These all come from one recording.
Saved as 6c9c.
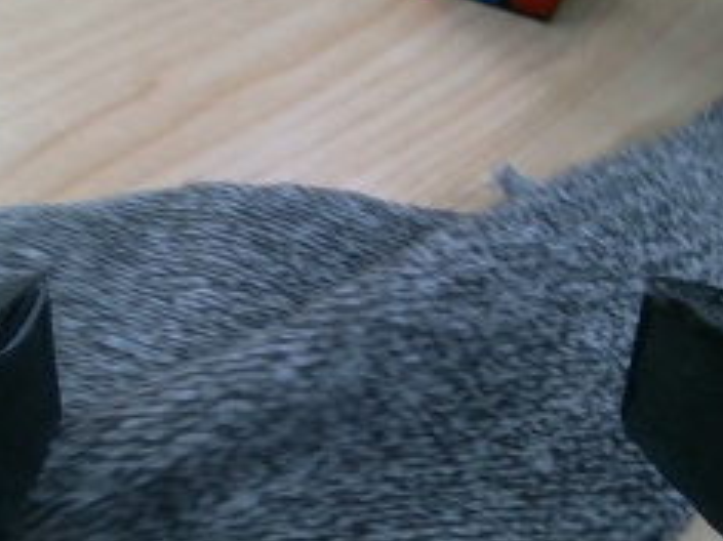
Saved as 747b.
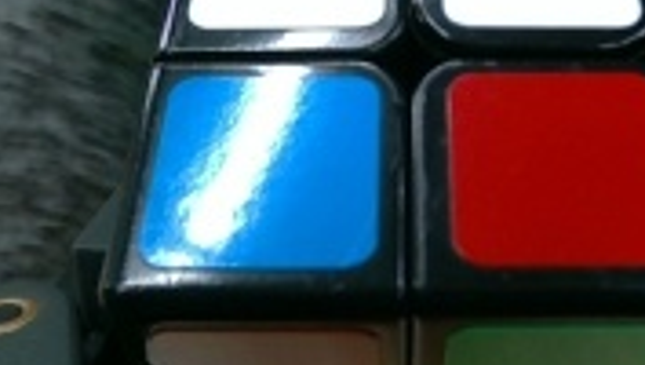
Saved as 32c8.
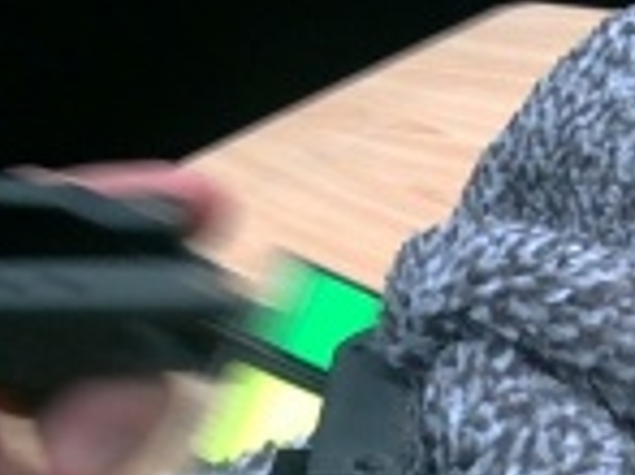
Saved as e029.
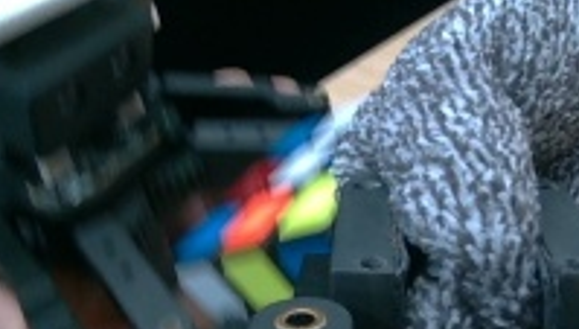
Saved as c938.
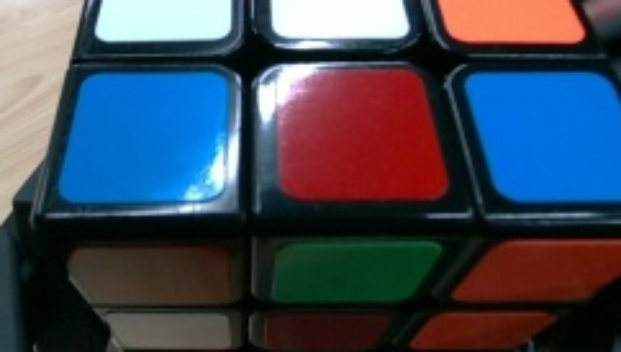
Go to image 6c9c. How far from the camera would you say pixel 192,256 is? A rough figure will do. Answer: Around 0.15 metres
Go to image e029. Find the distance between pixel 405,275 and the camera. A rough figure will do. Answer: Around 0.08 metres
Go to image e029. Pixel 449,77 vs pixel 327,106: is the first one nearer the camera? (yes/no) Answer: Yes
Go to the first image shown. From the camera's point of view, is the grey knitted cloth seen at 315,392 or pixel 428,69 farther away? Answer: Pixel 428,69
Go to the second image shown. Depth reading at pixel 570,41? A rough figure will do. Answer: Around 0.07 metres
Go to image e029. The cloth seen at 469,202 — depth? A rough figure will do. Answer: Around 0.08 metres
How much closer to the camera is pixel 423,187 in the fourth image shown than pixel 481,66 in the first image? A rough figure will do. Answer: 0.15 metres
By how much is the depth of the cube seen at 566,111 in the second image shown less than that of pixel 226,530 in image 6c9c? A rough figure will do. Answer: 0.04 metres
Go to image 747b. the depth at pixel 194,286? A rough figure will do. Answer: Around 0.06 metres
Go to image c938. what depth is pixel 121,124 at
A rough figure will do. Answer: Around 0.06 metres
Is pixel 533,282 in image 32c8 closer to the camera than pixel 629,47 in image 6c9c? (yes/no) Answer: Yes
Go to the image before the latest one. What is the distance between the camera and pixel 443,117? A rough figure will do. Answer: Around 0.09 metres
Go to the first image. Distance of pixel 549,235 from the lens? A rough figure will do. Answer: Around 0.18 metres
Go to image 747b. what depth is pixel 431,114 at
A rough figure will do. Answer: Around 0.06 metres
